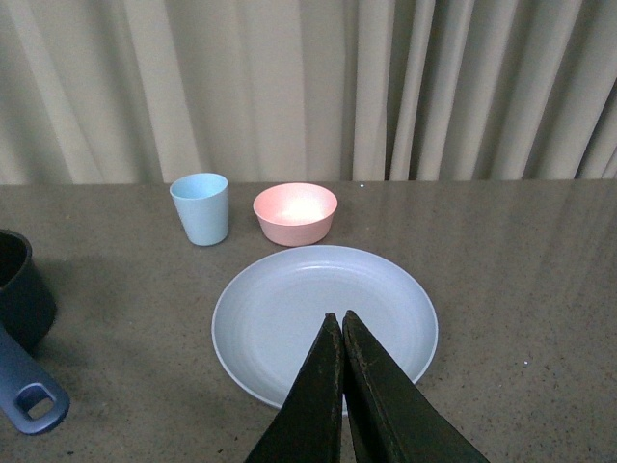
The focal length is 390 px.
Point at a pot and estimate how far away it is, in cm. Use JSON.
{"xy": [26, 301], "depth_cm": 37.9}
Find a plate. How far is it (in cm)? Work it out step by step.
Pixel: (271, 309)
Opposite edges: (213, 342), (429, 300)
Apparent span = sqrt((429 - 213)^2 + (342 - 300)^2) = 220 px
True span ≈ 22.3 cm
Distance = focal length * true span / apparent span = 390 * 22.3 / 220 = 39.5 cm
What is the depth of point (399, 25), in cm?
57.0
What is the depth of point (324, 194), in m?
0.576
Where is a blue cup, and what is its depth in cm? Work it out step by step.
Pixel: (189, 188)
Opposite edges: (199, 174), (199, 245)
Apparent span = 245 - 174 = 71 px
True span ≈ 10.2 cm
Distance = focal length * true span / apparent span = 390 * 10.2 / 71 = 56.0 cm
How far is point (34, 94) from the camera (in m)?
0.648
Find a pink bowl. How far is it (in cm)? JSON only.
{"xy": [294, 212], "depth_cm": 59.5}
